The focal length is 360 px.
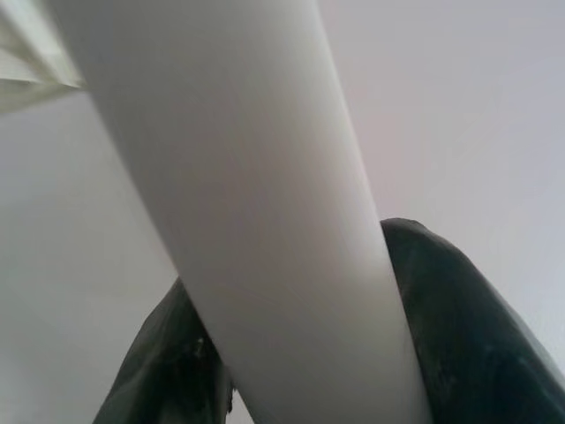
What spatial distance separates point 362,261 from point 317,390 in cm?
2.3

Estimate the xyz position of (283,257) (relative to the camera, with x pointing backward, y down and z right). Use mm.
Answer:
(-57, 8, 0)

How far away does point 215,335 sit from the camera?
0.063 metres

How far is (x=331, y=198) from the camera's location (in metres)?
0.059

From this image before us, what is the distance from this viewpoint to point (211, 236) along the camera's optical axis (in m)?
0.058

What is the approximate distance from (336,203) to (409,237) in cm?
2.2

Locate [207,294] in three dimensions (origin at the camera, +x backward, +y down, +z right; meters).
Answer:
(-0.060, 0.015, -0.013)

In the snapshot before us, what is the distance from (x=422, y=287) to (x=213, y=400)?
1.68 inches

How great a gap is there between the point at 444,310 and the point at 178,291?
0.048m

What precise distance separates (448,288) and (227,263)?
1.50 inches

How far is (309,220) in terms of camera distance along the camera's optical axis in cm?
5.7

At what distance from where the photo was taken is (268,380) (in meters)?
0.061

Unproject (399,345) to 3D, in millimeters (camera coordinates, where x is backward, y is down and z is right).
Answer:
(-63, 24, 21)

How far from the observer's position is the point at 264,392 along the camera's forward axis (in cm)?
6.3

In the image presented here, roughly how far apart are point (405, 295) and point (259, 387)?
0.031m

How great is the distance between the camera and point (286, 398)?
0.061m

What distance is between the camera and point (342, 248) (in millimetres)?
59

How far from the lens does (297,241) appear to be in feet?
0.187
